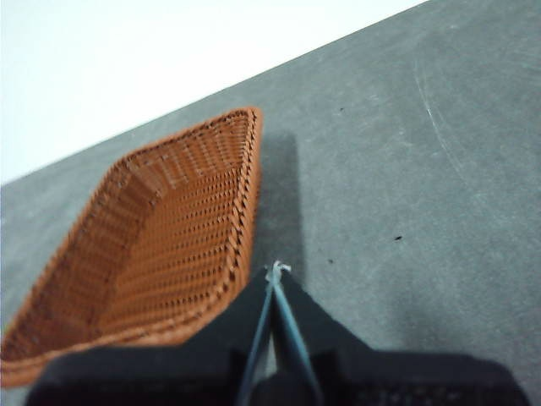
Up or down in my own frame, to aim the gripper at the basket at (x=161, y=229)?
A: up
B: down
B
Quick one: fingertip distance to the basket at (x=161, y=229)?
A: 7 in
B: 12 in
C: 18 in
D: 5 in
B
